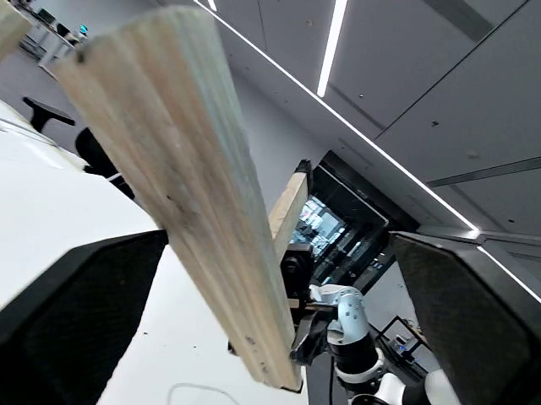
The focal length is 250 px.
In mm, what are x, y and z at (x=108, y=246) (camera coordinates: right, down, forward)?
(-44, 7, 67)

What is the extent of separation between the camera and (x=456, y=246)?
6.8 centimetres

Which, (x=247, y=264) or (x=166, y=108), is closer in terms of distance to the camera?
(x=166, y=108)

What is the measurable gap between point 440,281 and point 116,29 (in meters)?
0.105

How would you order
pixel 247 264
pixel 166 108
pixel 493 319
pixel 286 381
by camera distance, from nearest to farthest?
1. pixel 493 319
2. pixel 166 108
3. pixel 247 264
4. pixel 286 381

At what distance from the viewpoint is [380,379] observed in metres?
0.348

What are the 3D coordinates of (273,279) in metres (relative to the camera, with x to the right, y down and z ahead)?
(-0.001, 0.029, 0.125)

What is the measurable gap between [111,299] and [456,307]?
0.085 metres

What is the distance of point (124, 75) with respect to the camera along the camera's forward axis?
68 millimetres

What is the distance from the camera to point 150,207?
0.294ft

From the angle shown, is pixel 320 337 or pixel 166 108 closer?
pixel 166 108

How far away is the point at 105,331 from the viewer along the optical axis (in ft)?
0.209

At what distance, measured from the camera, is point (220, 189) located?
3.27 inches

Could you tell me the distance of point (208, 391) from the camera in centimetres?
33.5

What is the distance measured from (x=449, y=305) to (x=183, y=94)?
0.291ft

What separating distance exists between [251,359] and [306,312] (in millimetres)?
77

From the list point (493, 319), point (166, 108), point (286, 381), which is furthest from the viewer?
point (286, 381)

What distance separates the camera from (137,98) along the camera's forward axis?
71 millimetres

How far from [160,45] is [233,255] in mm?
70

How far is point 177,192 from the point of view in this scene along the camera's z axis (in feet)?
0.275

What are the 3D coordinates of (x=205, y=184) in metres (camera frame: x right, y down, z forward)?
(-0.022, -0.012, 0.082)

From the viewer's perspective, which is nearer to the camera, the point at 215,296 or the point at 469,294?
the point at 469,294
